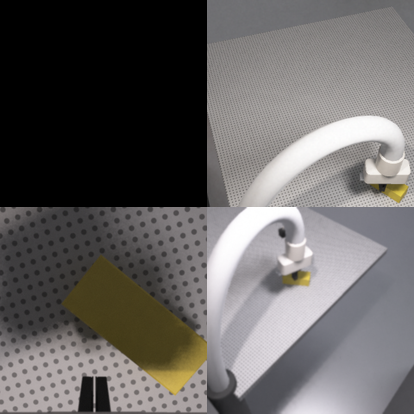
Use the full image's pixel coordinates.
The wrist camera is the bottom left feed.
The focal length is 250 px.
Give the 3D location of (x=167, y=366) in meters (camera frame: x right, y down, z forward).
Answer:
(0.041, 0.036, 0.163)

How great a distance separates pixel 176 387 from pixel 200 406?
5.7 cm

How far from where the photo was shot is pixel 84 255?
192mm

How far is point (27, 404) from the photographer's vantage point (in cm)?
20.0

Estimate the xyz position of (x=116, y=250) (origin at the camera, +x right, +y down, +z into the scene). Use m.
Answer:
(0.010, -0.047, 0.192)

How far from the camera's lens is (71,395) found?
0.201m

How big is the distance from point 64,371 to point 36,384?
0.025 m

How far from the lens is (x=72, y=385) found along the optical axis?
0.656 ft

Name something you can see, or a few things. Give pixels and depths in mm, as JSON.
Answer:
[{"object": "block", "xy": [138, 325], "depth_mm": 161}]

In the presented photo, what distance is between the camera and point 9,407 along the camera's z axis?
0.200 metres

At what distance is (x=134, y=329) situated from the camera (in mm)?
161

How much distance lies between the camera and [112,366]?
20.0 cm

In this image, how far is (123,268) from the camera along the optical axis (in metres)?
0.194
